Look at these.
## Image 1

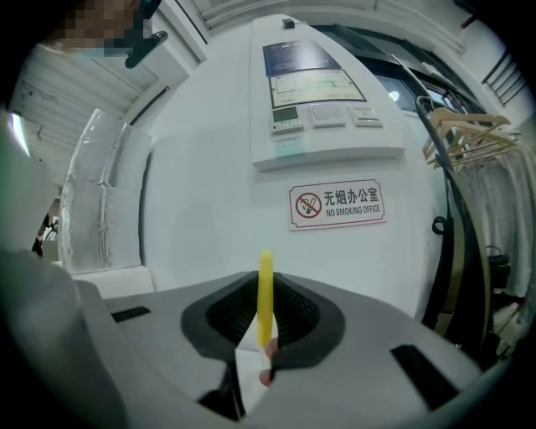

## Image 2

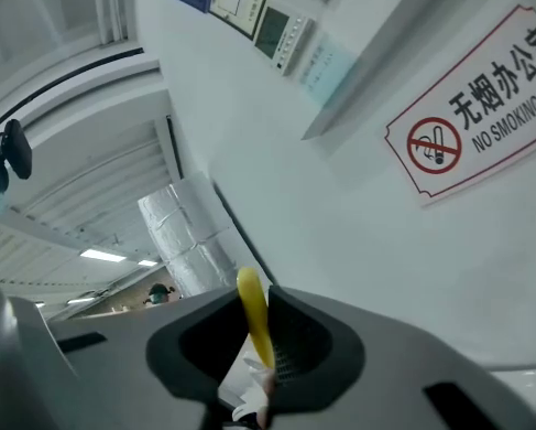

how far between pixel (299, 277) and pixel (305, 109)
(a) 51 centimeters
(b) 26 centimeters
a
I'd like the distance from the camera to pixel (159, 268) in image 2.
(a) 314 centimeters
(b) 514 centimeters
b
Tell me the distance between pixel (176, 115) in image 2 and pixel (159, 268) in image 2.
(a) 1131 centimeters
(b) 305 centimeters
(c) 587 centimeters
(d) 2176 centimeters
c
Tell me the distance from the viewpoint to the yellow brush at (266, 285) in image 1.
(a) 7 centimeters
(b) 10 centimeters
b
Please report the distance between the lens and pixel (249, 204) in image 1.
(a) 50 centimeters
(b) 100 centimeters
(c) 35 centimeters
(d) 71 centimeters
c
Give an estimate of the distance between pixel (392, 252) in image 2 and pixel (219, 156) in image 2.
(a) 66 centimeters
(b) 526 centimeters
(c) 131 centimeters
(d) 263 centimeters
a
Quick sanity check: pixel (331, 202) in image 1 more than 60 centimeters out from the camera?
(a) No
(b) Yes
a
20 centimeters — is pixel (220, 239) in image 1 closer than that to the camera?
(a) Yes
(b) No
b
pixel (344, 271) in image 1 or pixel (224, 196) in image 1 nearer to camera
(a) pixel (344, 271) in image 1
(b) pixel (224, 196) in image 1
a
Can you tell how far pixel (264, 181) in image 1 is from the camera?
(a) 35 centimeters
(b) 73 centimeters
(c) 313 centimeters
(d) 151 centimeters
a
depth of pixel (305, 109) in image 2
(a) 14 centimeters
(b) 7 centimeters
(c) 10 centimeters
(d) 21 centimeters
d
